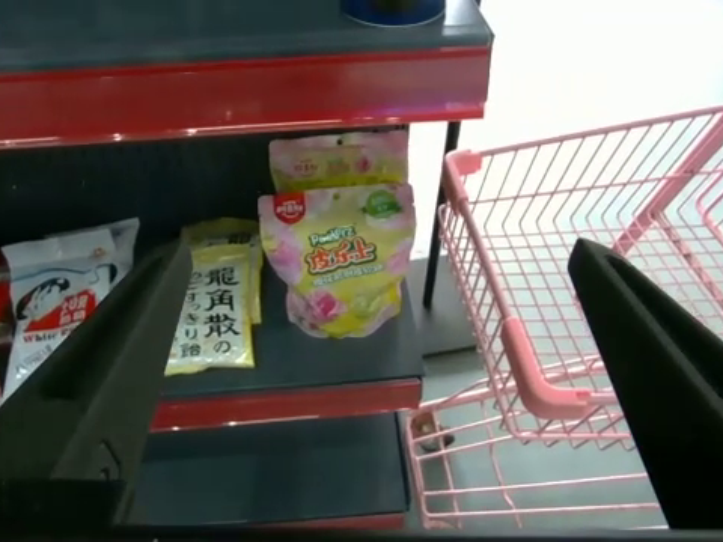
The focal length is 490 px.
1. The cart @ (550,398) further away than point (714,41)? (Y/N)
N
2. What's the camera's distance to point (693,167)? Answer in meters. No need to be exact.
0.65 meters
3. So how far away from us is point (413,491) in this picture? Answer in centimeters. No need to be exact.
88 centimeters
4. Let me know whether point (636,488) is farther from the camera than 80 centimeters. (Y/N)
Y
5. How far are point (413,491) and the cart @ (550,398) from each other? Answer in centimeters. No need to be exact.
61 centimeters
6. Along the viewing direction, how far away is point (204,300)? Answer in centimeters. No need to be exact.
63 centimeters
